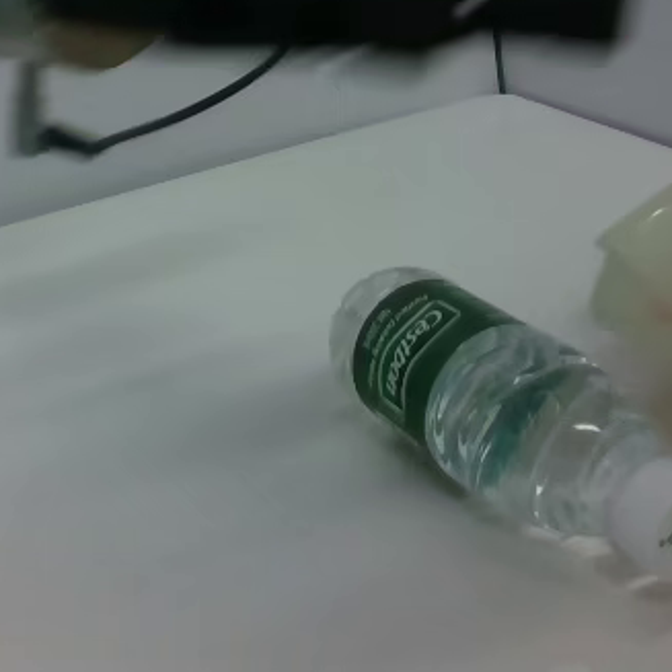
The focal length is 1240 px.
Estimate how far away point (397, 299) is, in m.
0.457
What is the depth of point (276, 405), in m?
0.525
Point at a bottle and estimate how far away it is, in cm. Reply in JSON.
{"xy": [520, 418], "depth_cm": 39.1}
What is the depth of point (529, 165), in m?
0.751
